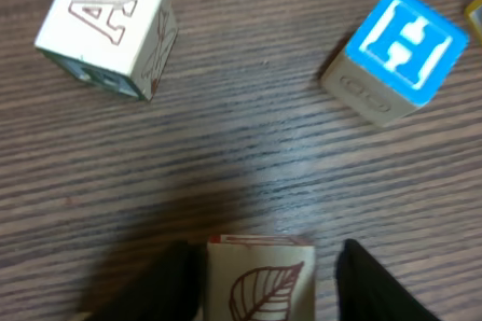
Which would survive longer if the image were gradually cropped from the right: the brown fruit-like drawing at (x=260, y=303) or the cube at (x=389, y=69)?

the brown fruit-like drawing

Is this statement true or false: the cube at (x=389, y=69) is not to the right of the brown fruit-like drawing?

false

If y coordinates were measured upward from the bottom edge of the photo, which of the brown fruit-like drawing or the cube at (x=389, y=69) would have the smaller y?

the brown fruit-like drawing

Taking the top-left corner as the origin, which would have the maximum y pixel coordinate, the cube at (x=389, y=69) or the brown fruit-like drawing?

the brown fruit-like drawing

